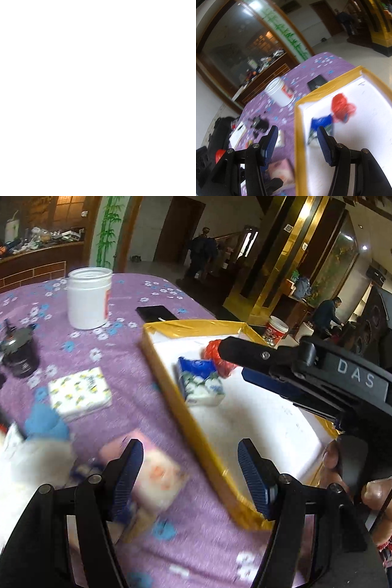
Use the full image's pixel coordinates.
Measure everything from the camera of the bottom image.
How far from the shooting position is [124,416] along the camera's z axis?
0.211 m

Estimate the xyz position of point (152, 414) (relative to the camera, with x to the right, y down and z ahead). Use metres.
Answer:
(-0.055, 0.027, 0.226)

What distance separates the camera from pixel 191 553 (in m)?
0.130

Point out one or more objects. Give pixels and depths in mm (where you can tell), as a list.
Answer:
- purple flowered cloth [127, 353]: 272 mm
- blurred pink pack [151, 474]: 145 mm
- white jar [89, 297]: 249 mm
- red plastic bag [218, 357]
- black phone [156, 313]: 394 mm
- yellow-patterned tissue pack [80, 392]: 183 mm

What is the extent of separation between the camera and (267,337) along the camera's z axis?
2192 mm

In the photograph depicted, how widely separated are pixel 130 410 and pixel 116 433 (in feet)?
0.114

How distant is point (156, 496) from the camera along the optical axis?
13.1cm

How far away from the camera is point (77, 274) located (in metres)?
0.233

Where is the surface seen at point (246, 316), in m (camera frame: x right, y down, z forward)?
(0.584, -0.879, 1.984)

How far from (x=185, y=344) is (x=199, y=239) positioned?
3009 millimetres

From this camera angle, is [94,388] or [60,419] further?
[94,388]

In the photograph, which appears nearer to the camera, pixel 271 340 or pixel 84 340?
pixel 84 340

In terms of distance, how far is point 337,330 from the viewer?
2.450 metres

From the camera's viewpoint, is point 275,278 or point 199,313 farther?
point 275,278

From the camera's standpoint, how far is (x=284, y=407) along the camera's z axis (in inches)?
12.08

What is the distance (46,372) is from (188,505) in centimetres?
25.6

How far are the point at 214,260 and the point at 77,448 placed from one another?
3.596 m

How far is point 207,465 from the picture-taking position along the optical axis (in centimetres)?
18.4
